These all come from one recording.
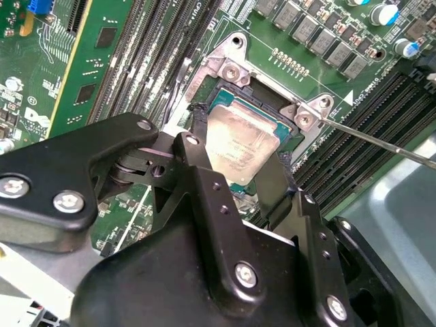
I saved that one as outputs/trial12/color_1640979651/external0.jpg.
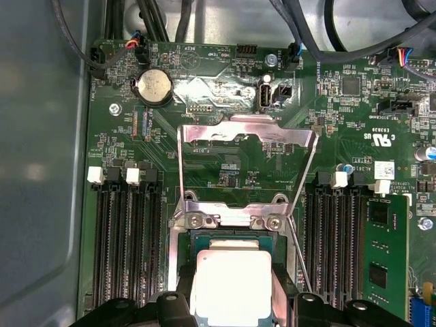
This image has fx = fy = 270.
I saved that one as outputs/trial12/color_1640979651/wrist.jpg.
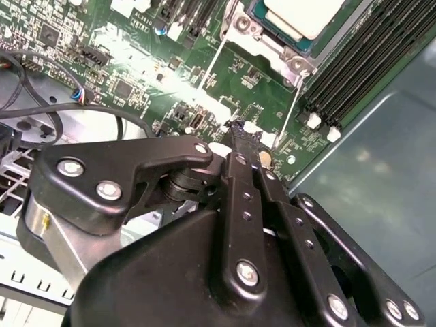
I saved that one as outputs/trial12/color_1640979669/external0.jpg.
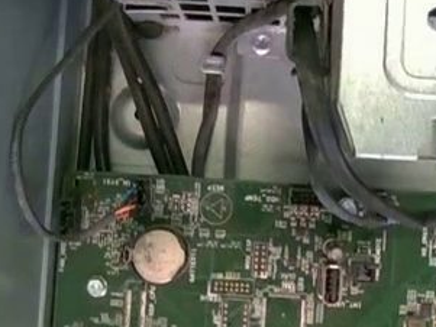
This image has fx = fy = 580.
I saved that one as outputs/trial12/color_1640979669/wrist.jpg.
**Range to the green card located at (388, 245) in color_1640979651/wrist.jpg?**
About 14 centimetres

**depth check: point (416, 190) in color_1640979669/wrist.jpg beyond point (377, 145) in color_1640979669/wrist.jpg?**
Yes

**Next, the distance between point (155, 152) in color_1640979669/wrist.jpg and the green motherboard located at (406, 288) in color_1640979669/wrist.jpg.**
About 11 centimetres

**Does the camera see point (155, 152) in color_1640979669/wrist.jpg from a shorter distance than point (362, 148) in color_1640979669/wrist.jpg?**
No

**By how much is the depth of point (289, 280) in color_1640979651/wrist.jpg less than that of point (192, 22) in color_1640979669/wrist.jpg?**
10 centimetres

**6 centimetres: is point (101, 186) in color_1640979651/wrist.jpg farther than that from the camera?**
Yes

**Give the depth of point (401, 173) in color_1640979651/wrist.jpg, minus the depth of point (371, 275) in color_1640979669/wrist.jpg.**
-5 centimetres

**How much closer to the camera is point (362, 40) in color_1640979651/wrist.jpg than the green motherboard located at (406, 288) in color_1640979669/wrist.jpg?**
3 centimetres

